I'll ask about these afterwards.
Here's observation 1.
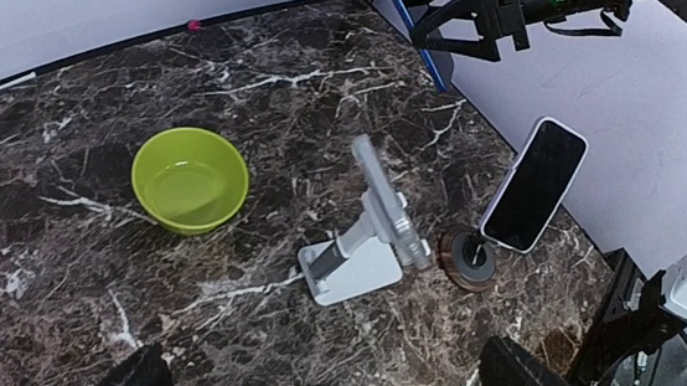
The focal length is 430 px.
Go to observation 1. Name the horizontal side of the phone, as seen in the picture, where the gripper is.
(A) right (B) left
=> B
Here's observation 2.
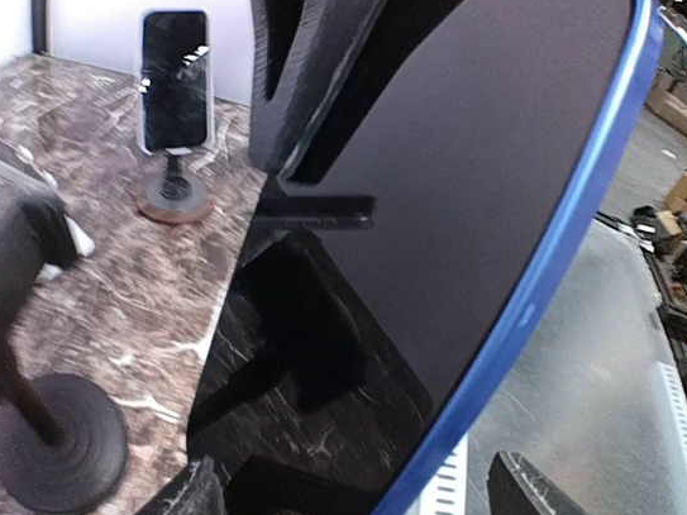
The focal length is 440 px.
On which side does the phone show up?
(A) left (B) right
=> A
